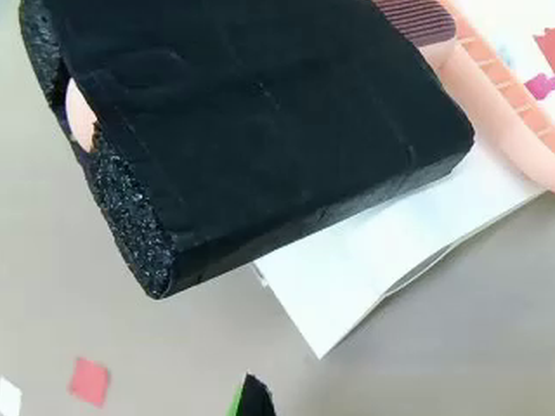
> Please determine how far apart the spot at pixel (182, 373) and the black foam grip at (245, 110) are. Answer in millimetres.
Around 176 millimetres, point to point.
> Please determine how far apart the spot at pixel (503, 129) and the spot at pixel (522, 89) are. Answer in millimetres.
Around 14 millimetres, point to point.
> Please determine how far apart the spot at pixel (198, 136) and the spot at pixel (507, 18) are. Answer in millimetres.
Around 118 millimetres, point to point.
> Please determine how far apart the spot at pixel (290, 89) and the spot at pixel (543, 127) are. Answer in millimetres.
Around 83 millimetres, point to point.
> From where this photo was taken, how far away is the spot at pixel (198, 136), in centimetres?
11.7 centimetres, roughly.
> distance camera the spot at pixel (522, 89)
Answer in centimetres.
The camera is 17.5 centimetres from the spot at pixel (522, 89).
